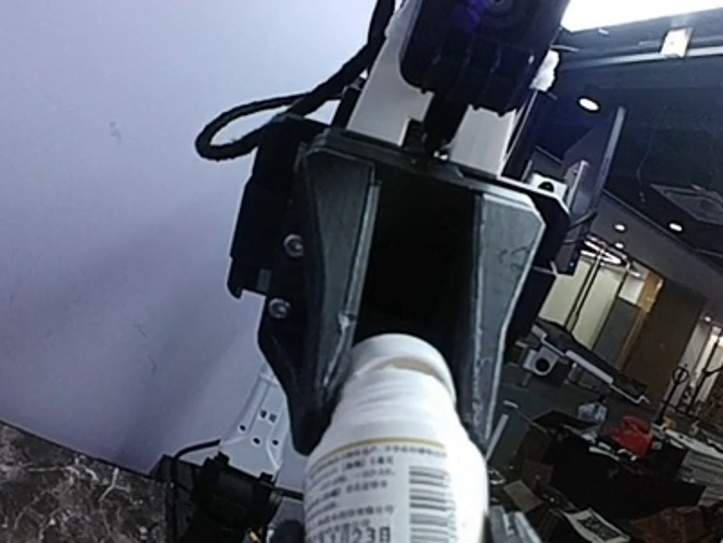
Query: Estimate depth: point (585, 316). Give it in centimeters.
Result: 468.3 centimeters
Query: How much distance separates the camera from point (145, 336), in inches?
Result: 31.0 inches
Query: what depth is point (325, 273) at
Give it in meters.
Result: 0.142 meters
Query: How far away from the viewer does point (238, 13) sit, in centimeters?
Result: 73.0 centimeters
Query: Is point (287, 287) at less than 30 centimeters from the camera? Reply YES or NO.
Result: YES
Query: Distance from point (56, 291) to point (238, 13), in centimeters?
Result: 42.8 centimeters
